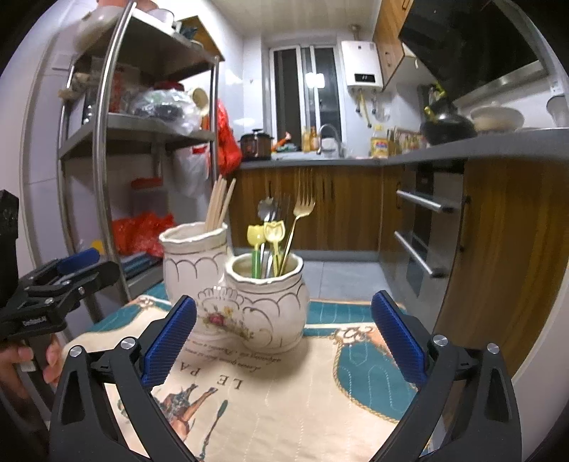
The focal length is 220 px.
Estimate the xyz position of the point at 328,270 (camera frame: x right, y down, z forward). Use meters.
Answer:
(0.310, 0.260, 1.548)

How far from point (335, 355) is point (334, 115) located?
2288mm

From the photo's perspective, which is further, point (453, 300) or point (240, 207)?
point (240, 207)

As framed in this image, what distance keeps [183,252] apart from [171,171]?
1.03 m

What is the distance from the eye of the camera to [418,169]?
771 millimetres

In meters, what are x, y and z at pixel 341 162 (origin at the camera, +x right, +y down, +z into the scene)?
(0.399, -0.511, 1.455)

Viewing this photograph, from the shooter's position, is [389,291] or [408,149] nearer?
[389,291]

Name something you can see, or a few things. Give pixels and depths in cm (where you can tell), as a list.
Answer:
- grey counter [391,156]
- white double ceramic utensil holder [235,295]: 20.5 cm
- printed table mat [285,391]: 16.8 cm
- gold fork [302,210]: 27.0 cm
- steel shelf rack [107,149]

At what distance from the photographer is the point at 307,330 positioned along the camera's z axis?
0.26 meters

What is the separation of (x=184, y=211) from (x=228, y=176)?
23.81 inches

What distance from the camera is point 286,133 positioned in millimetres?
2136

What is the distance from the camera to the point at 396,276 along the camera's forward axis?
1.08 m

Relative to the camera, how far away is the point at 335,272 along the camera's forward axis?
5.018ft

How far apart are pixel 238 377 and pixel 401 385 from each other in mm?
162

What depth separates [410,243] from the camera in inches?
34.70

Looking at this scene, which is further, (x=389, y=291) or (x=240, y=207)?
(x=240, y=207)

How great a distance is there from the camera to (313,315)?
28.3 cm

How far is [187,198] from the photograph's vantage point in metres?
1.21
